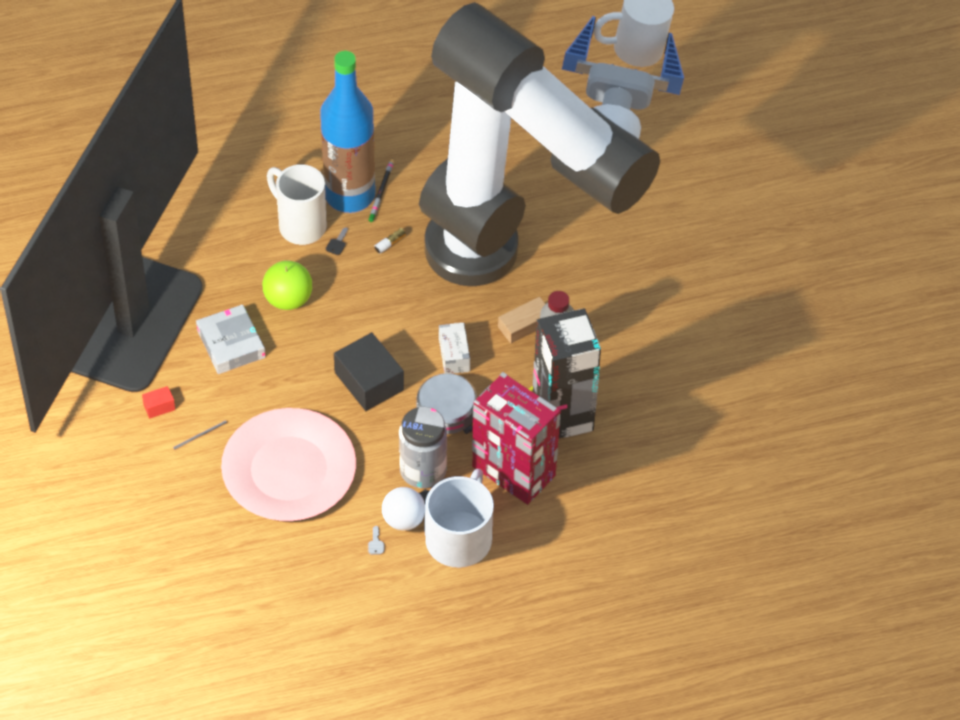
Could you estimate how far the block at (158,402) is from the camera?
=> 3.86 m
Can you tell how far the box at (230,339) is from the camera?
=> 3.92 m
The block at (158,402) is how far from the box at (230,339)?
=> 0.15 m
